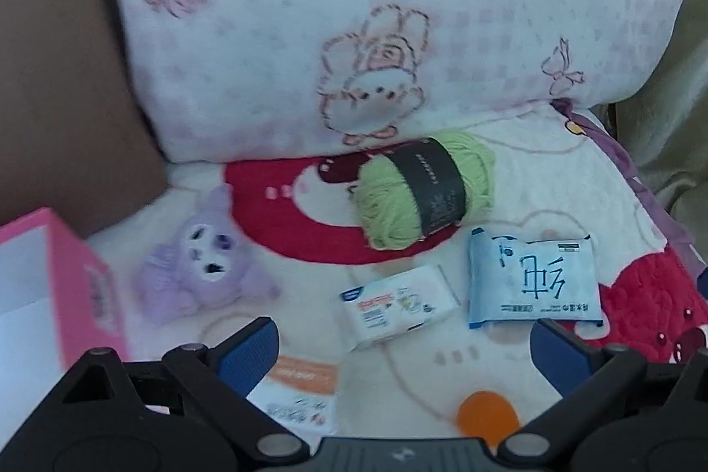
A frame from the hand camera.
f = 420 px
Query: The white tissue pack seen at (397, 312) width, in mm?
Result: Roughly 47 millimeters.
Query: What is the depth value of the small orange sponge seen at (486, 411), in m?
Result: The small orange sponge seen at (486, 411) sits about 0.278 meters away.
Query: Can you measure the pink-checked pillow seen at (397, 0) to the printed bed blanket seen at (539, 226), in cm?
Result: That's roughly 24.5 centimeters.
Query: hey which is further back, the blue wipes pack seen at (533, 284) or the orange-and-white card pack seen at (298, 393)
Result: I think the blue wipes pack.
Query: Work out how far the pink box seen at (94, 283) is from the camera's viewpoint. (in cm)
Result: 25.2 centimeters or so.
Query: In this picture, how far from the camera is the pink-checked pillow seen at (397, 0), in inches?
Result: It's 12.5 inches away.
